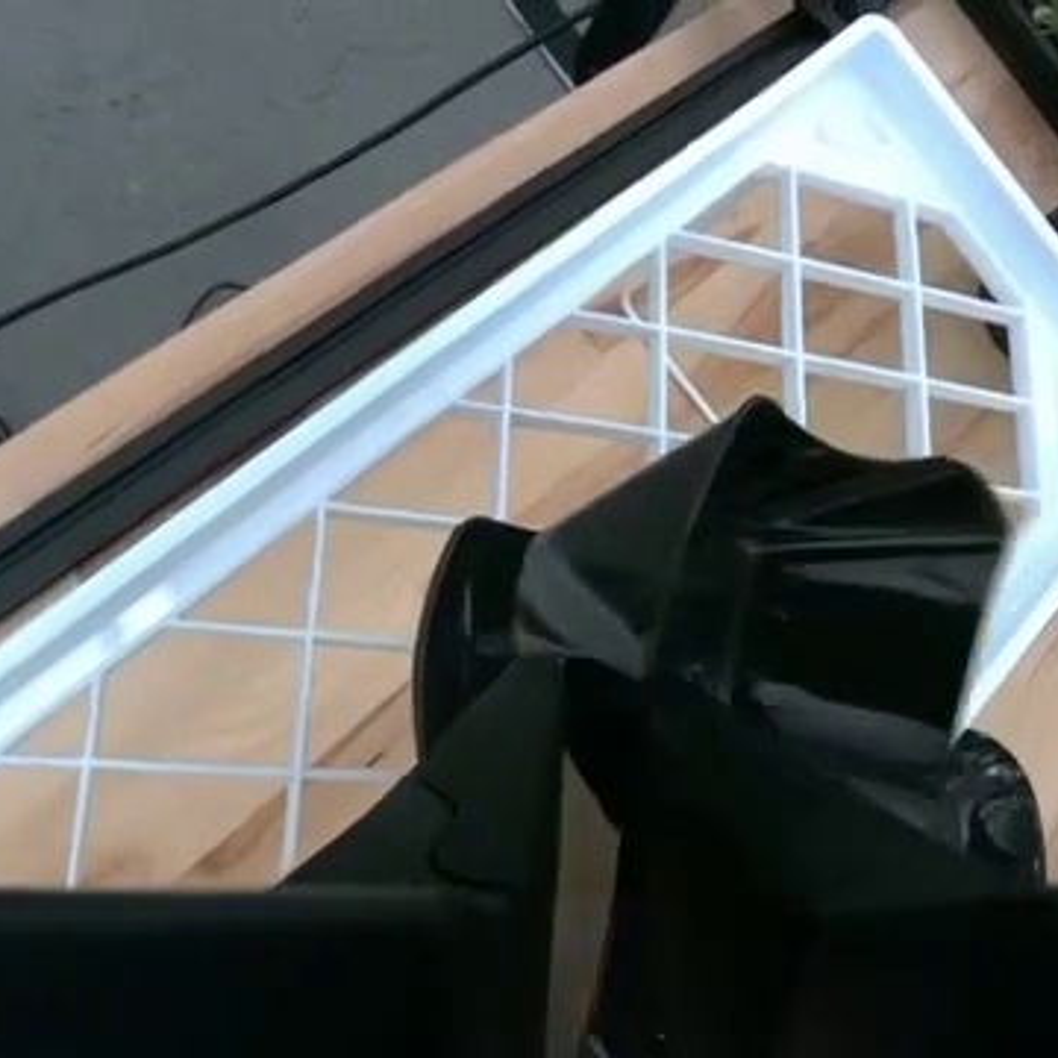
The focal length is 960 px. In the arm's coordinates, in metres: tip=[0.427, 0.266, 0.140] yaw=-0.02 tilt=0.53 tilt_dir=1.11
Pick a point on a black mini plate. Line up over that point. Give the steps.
Black mini plate: at (794, 589)
Where the gripper would land: (379, 675)
Error right in the picture ≈ 0.026 m
Error up in the picture ≈ 0.014 m
Picture right, in the arm's axes = (cos(yaw), sin(yaw)) = (cos(-0.02), sin(-0.02)) = (1.000, -0.020)
Picture up, in the arm's axes = (-sin(yaw), cos(yaw)) = (0.020, 1.000)
Move = error right × picture right + error up × picture up = 0.026 × (1.000, -0.020) + 0.014 × (0.020, 1.000) = (0.026, 0.013) m
Target = tip + move = (0.427, 0.266) + (0.026, 0.013) = (0.453, 0.279) m
Length of the move = √(0.026² + 0.013²) = 0.029 m
Already lined up (within 0.02 m)? 0.029 ≥ 0.02, so no
